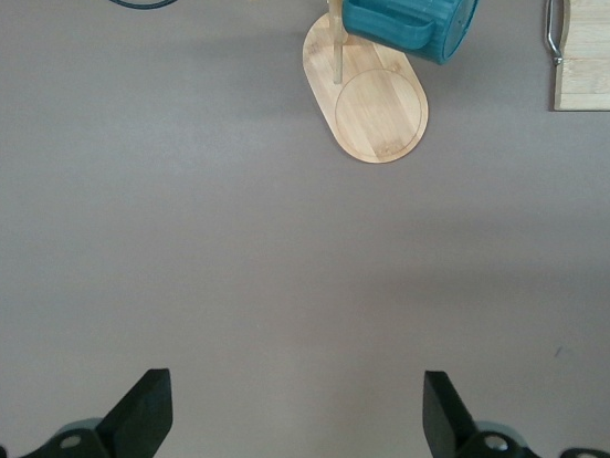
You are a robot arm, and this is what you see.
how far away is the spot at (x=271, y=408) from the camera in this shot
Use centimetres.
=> The estimated depth of the spot at (x=271, y=408) from the camera is 67.1 cm.
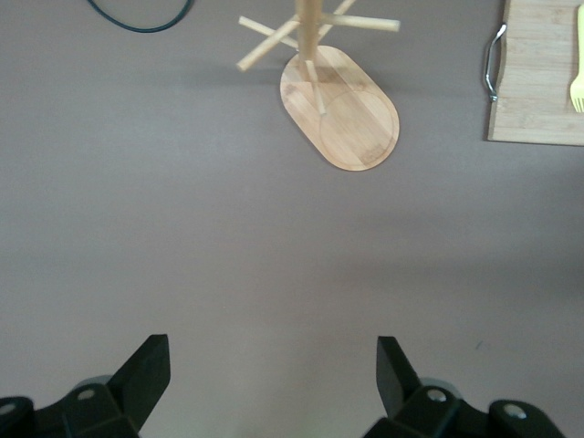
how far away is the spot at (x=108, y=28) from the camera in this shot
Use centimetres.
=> The estimated depth of the spot at (x=108, y=28) from the camera is 57.0 cm.
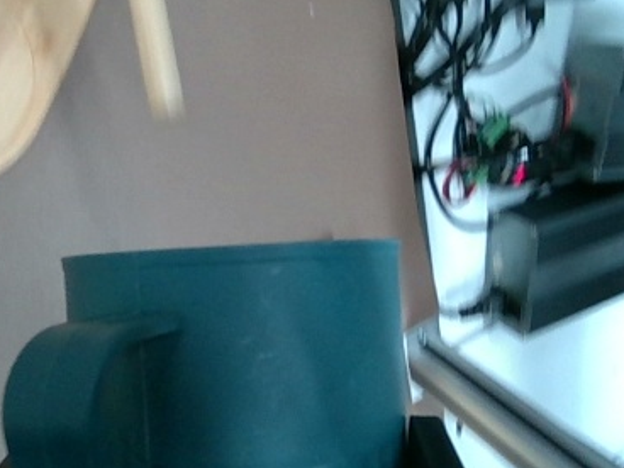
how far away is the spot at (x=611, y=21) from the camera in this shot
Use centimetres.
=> The estimated depth of the spot at (x=611, y=21) from the camera is 62.6 cm.
